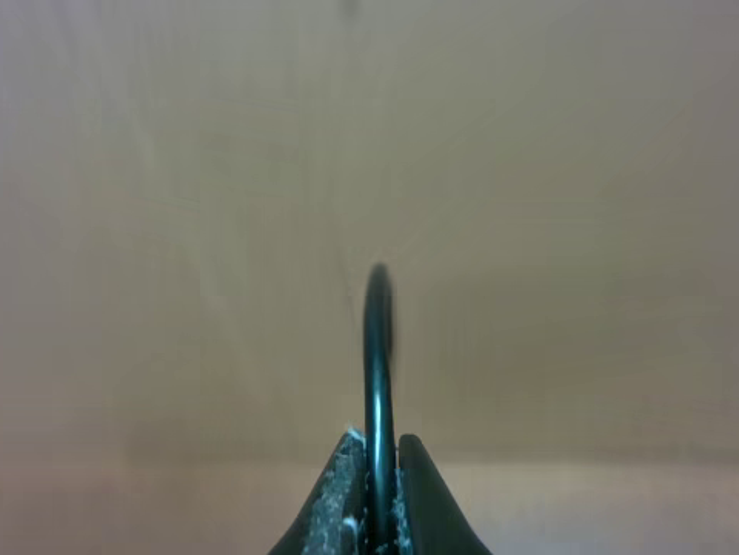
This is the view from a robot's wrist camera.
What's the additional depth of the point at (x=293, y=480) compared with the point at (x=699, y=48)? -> The point at (x=293, y=480) sits 33.6 centimeters further back.
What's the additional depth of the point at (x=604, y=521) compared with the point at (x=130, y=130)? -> The point at (x=604, y=521) sits 11.8 centimeters further back.
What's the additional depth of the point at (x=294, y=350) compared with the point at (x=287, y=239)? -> The point at (x=294, y=350) sits 9.1 centimeters further back.
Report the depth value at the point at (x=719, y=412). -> The depth is 50.5 centimeters.
